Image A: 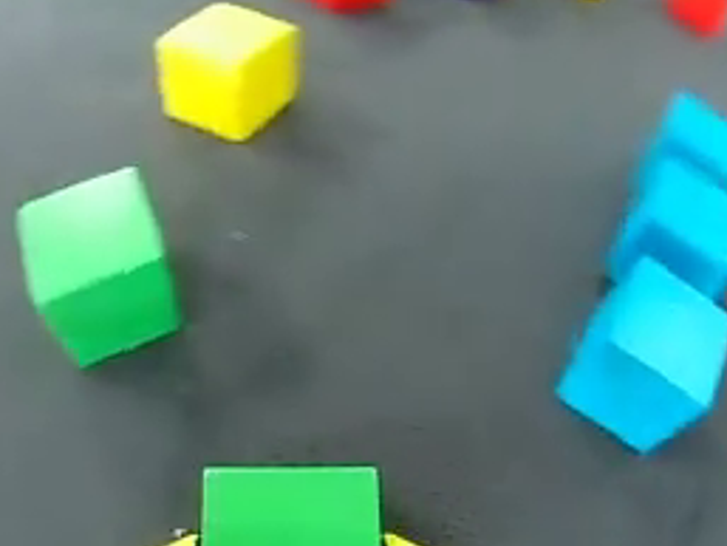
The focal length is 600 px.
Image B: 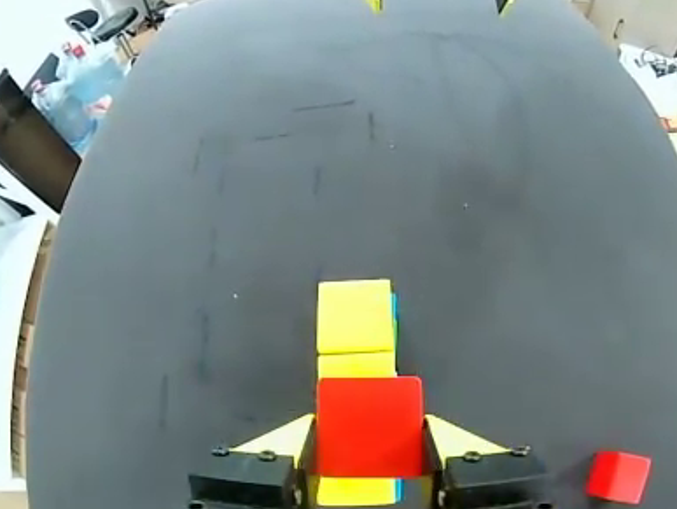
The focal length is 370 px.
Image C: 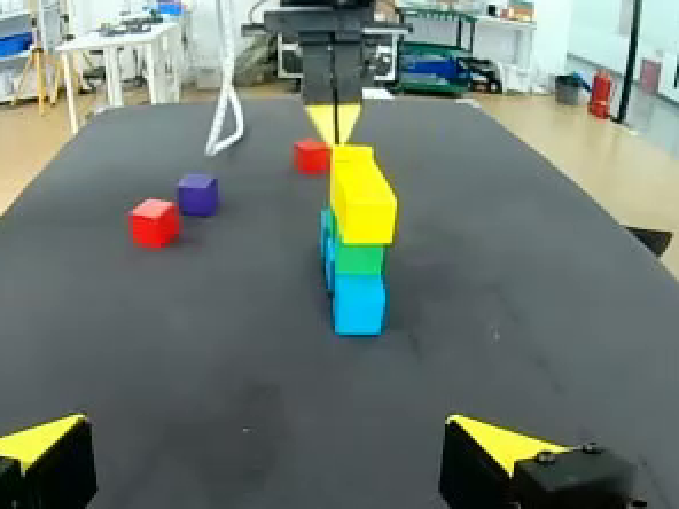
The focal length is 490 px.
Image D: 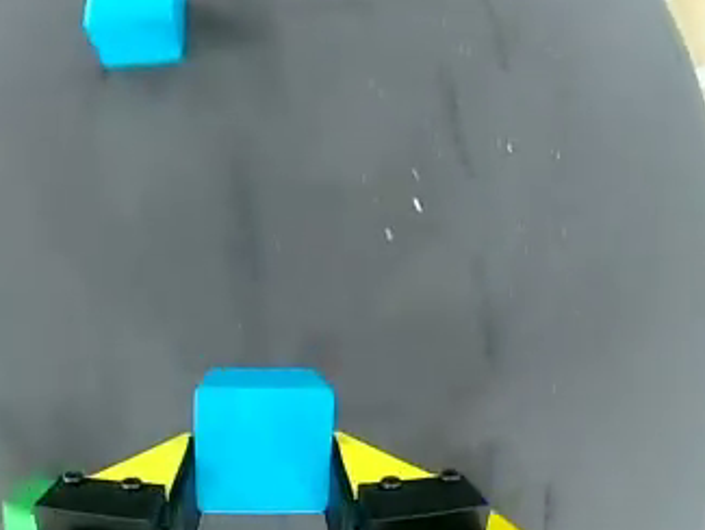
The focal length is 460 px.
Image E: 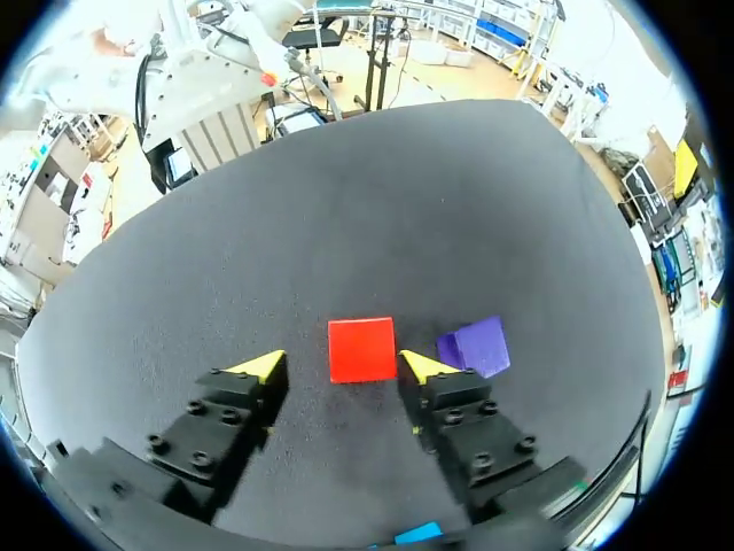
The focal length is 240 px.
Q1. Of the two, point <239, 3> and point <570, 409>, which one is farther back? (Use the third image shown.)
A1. point <239, 3>

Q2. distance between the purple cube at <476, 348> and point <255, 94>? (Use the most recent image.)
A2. 19.0 inches

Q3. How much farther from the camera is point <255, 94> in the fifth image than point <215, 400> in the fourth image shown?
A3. 9.6 inches

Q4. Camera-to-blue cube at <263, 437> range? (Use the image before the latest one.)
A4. 3.6 inches

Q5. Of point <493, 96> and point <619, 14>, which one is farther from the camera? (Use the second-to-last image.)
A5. point <619, 14>

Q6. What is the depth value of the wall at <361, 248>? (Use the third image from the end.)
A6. 11.8 inches

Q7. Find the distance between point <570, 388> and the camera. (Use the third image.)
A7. 11.0 inches

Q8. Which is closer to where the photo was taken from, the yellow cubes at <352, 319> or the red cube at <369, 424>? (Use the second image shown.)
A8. the red cube

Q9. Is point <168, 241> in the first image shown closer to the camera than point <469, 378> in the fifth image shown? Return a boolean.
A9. false

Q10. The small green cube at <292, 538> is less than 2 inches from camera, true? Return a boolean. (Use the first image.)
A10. false

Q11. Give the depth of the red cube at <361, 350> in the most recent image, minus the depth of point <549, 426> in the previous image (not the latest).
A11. -2.6 inches

